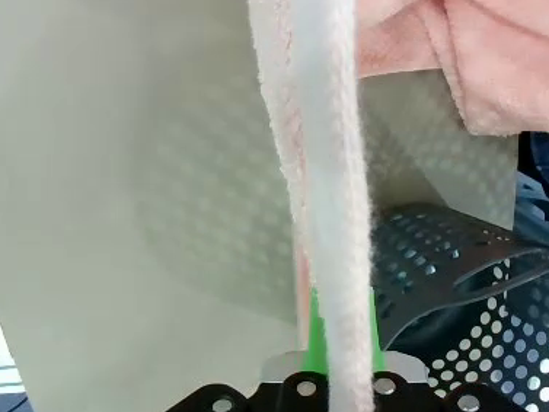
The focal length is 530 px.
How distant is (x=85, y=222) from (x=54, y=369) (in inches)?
7.08

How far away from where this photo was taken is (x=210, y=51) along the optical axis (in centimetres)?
46.8

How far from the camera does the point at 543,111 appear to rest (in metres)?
0.434

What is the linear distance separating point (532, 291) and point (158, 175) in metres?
0.398

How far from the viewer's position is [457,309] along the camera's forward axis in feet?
1.987

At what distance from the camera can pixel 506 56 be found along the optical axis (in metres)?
0.439

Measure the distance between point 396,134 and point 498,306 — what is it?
0.231m

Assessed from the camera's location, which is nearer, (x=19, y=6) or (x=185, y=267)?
(x=19, y=6)

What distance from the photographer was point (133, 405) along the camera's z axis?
568 millimetres

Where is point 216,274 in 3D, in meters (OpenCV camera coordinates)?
(-0.060, 0.070, 0.539)

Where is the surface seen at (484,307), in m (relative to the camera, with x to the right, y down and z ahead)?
(0.247, 0.123, 0.584)

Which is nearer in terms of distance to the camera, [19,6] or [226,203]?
[19,6]

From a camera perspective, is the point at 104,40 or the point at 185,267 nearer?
the point at 104,40

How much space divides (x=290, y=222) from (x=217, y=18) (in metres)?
0.214

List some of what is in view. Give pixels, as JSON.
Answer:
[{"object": "towel", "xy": [313, 121]}]

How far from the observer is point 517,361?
1.692 ft

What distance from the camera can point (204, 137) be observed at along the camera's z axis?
1.615 feet

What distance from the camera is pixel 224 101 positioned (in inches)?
19.12
